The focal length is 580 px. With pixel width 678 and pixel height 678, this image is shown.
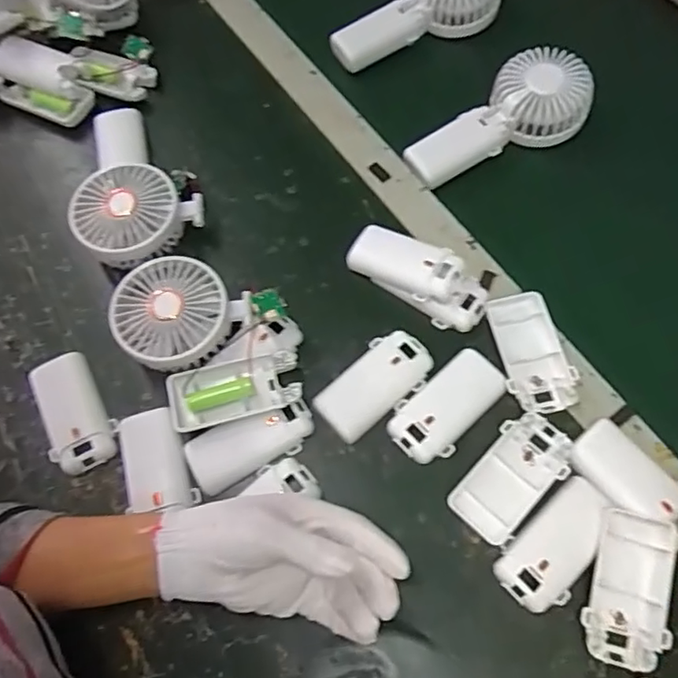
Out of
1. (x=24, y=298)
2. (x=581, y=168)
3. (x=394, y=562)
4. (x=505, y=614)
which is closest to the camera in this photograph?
(x=394, y=562)

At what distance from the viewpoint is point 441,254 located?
0.463 metres

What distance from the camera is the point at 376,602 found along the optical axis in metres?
0.346

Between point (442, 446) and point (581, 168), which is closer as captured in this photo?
point (442, 446)

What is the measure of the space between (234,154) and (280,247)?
0.117 meters

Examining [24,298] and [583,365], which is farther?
[24,298]

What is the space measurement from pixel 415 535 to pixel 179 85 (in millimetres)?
500

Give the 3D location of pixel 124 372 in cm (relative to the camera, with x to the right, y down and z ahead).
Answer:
(-17.0, 2.7, 46.0)

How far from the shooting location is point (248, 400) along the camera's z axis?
1.425 ft

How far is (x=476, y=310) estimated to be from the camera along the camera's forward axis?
468mm

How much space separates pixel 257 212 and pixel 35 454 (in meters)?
0.271

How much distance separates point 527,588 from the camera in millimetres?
388

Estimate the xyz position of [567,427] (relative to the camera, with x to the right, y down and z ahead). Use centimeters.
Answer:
(17.2, 6.6, 44.2)

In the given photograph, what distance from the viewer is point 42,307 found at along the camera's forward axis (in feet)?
1.638

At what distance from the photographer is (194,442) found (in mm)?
435

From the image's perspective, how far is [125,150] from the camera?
57.7cm

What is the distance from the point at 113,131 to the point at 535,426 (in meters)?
0.476

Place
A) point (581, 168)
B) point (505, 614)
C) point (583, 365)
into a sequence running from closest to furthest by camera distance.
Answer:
point (505, 614) < point (583, 365) < point (581, 168)

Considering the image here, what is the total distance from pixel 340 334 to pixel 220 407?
0.114 metres

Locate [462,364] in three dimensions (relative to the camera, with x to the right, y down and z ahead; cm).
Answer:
(9.6, 2.0, 45.4)

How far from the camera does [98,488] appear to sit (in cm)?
43.6

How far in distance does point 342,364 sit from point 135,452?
17.4 centimetres

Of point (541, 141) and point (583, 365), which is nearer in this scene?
point (583, 365)
